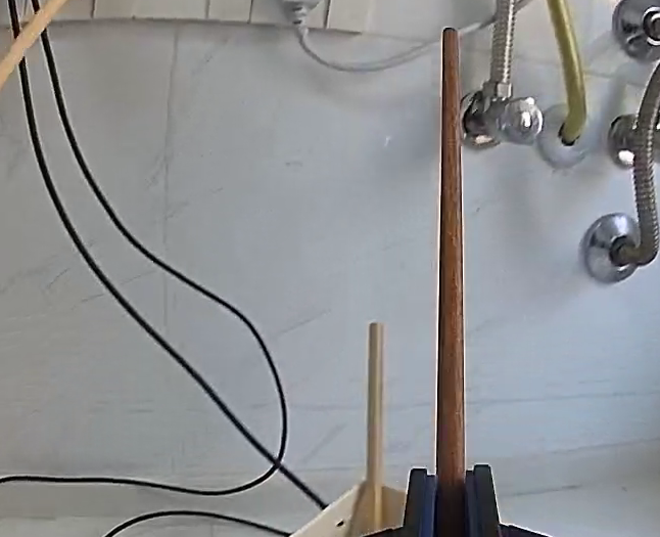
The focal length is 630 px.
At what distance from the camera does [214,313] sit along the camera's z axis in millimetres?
486

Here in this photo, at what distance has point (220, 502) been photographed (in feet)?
1.683

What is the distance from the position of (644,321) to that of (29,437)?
1.893 feet

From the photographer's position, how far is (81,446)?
1.612 feet

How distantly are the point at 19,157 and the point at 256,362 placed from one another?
0.821 feet

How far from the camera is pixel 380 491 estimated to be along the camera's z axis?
0.913ft

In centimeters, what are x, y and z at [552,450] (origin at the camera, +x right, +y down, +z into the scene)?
(21.6, 17.8, 57.2)

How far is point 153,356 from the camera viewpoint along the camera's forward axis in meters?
0.486

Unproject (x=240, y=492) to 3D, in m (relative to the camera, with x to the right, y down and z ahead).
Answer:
(-0.082, 0.191, 0.519)

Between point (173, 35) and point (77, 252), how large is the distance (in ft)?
0.572

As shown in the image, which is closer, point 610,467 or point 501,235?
point 501,235

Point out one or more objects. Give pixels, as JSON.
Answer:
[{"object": "dark brown chopstick", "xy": [451, 262]}]

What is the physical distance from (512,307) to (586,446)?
0.185 metres

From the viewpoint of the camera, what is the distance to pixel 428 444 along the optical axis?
0.545m

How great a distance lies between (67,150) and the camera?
43.8 centimetres

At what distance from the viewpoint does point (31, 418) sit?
479 millimetres

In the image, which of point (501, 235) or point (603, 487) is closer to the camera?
point (501, 235)

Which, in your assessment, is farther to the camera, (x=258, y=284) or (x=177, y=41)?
(x=258, y=284)
